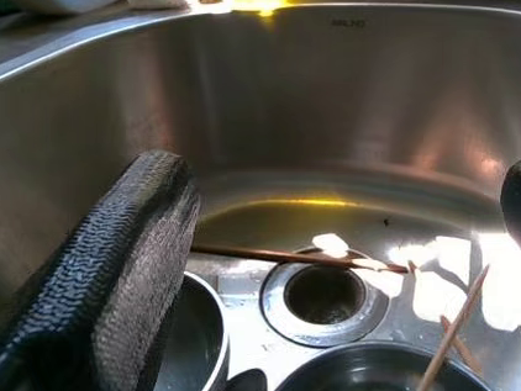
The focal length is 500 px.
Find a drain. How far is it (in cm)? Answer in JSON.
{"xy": [319, 305], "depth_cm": 42.9}
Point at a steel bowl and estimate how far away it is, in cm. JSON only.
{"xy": [357, 385], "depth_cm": 32.9}
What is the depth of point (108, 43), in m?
0.444
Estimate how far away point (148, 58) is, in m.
0.469
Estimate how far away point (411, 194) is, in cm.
49.6
